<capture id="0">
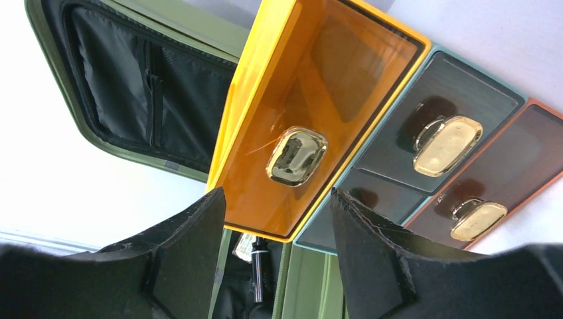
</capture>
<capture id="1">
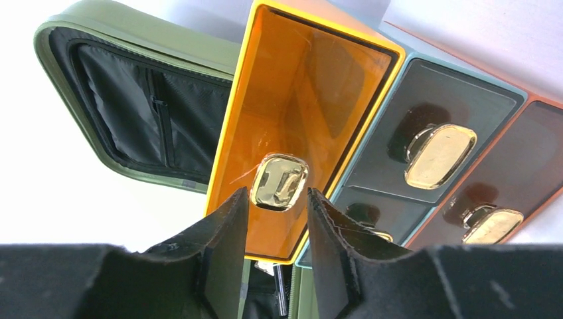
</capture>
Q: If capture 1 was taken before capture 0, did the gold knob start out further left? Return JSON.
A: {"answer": "no"}
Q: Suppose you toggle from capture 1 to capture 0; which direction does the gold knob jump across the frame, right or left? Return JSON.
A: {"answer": "left"}
